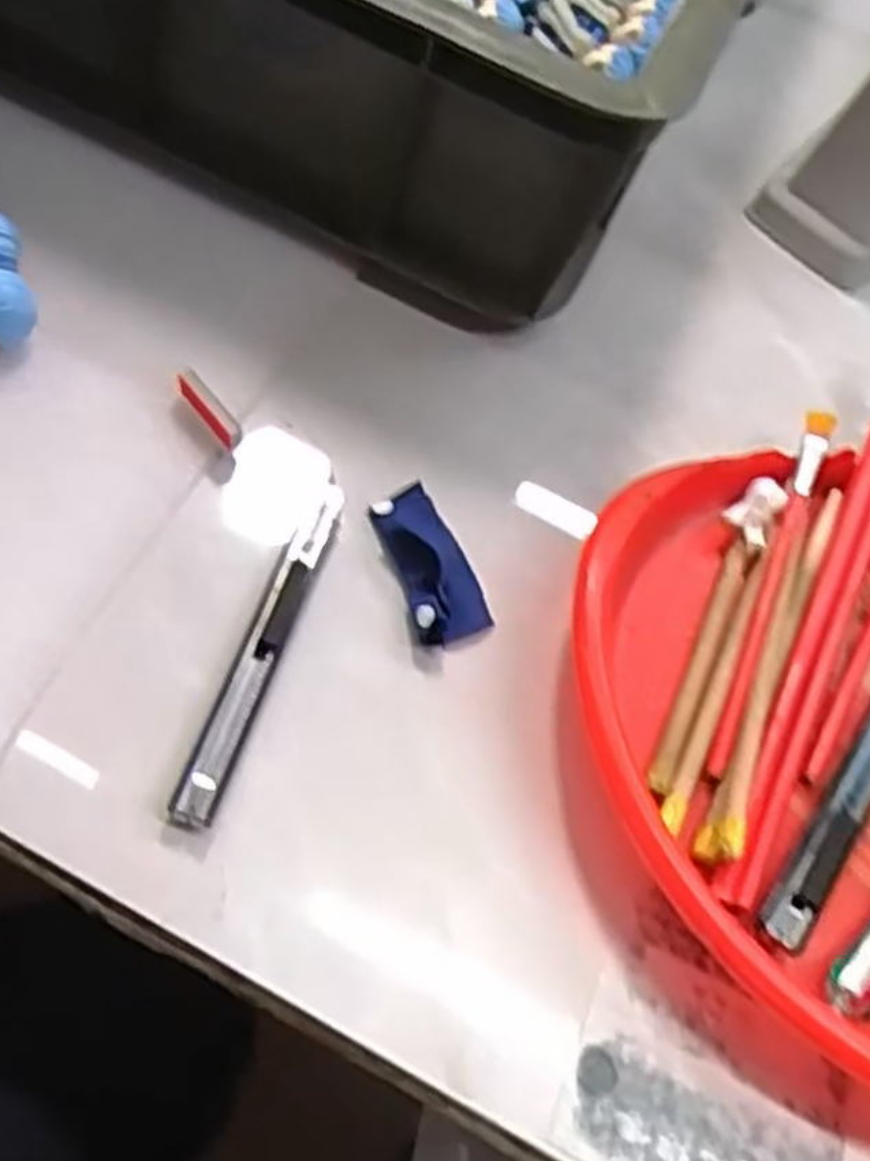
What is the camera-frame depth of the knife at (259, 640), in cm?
35.3
